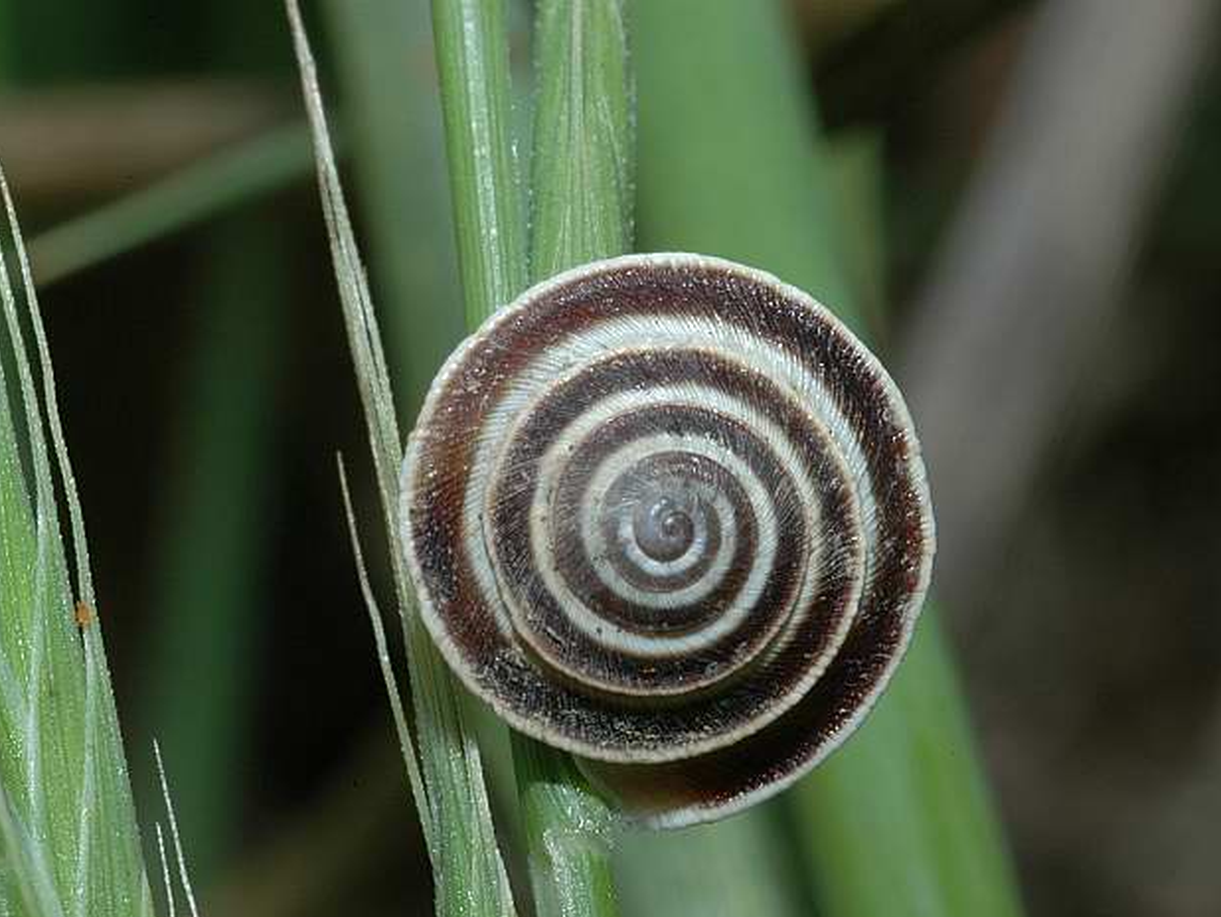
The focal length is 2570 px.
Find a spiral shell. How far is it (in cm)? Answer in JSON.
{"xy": [670, 528], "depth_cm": 5.5}
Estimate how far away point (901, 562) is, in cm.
5.6
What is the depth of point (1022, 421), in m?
0.08
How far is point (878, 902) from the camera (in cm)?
5.9
